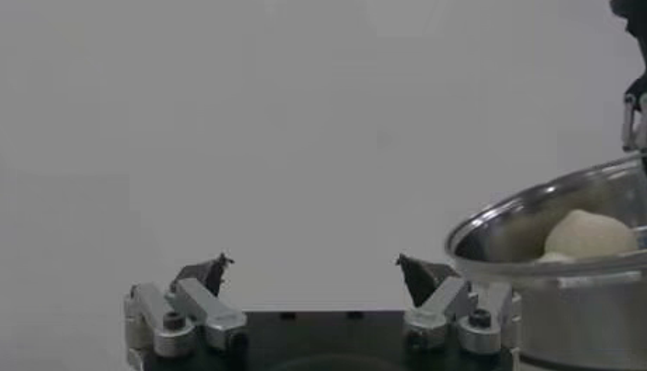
The camera sees the spot at pixel (411,10) at a depth of 65.8 centimetres.
The camera sees the spot at pixel (263,137) at a depth of 63.8 centimetres.
The camera sees the spot at pixel (208,242) at a depth of 63.7 centimetres.
